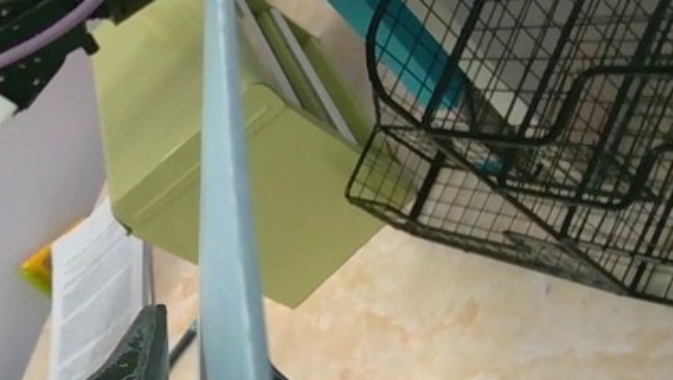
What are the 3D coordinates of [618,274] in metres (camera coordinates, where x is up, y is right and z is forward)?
(-0.051, 0.163, 0.459)

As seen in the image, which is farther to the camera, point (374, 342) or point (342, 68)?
point (342, 68)

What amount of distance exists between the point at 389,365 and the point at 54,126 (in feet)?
2.335

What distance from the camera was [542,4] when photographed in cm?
45.5

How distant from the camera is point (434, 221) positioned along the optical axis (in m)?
0.573

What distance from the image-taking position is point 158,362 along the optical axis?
0.340 feet

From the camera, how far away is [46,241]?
40.86 inches

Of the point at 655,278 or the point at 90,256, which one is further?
the point at 90,256

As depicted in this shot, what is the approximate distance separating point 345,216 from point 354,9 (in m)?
0.202

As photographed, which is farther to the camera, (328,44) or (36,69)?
(328,44)

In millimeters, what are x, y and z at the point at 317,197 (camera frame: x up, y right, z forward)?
(-6, -17, 564)

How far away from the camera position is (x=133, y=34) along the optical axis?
647mm

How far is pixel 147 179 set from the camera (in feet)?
1.652

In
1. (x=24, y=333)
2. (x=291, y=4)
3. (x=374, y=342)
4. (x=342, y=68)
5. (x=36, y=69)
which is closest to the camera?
(x=36, y=69)

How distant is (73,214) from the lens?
41.92 inches

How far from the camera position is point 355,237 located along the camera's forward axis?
607 mm

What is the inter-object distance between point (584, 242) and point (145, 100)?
1.084ft

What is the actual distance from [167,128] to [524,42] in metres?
0.243

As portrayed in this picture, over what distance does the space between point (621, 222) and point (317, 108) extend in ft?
0.780

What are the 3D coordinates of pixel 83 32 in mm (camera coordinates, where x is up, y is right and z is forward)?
(96, -153, 426)

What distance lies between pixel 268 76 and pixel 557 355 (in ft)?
0.850

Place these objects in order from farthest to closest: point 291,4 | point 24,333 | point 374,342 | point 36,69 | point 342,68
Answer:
1. point 24,333
2. point 291,4
3. point 342,68
4. point 374,342
5. point 36,69

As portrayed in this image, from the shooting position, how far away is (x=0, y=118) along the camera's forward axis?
1.450 feet
